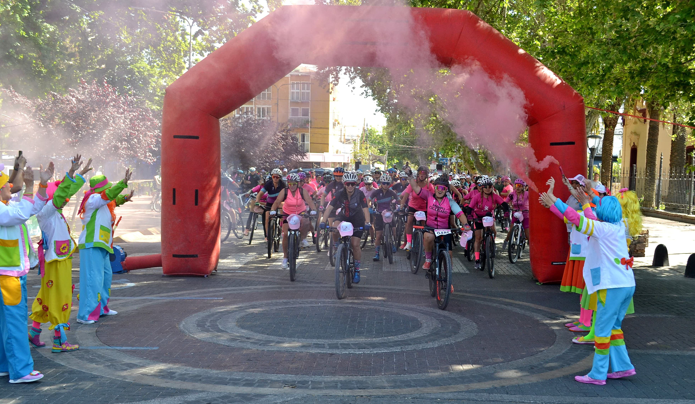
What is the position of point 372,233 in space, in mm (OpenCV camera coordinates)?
(607, 776, 15318)

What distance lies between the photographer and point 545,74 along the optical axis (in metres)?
10.1

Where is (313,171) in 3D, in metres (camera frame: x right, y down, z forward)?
(-1.43, -1.29, 26.52)

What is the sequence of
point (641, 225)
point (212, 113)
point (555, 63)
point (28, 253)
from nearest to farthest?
point (28, 253) → point (641, 225) → point (212, 113) → point (555, 63)

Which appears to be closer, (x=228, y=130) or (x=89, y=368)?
(x=89, y=368)

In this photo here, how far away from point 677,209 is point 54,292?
25612mm

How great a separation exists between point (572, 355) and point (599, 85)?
7.55 m

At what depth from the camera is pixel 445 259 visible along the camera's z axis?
8417 millimetres

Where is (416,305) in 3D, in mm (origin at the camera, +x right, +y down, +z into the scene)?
(969, 1446, 8707)

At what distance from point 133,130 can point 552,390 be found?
21105mm

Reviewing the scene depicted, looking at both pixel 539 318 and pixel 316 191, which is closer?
pixel 539 318

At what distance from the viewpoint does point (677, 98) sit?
11763 mm

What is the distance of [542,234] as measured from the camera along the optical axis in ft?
34.0

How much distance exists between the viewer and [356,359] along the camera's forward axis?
5991mm

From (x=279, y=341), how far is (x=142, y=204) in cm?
2621

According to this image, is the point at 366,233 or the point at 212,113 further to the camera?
the point at 366,233

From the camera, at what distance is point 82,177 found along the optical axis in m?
5.83

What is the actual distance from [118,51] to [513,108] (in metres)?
24.3

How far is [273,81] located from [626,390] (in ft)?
25.4

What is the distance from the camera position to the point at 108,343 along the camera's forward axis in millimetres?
6476

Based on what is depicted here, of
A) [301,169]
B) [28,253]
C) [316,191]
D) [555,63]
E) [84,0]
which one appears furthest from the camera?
[301,169]

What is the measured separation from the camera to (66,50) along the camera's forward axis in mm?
26214

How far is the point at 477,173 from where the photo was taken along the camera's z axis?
1823 inches
